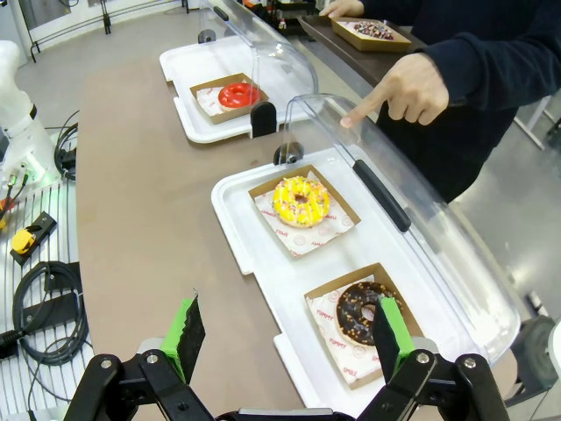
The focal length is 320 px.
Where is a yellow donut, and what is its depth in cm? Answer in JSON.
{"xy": [301, 199], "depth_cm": 51.1}
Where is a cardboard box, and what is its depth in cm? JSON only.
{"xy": [363, 43], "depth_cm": 53.1}
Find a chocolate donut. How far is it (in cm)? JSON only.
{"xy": [361, 294], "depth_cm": 42.1}
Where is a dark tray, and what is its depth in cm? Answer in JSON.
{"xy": [371, 65], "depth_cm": 51.5}
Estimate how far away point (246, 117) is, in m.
0.646
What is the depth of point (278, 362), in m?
0.394
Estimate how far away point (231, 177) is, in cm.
53.4
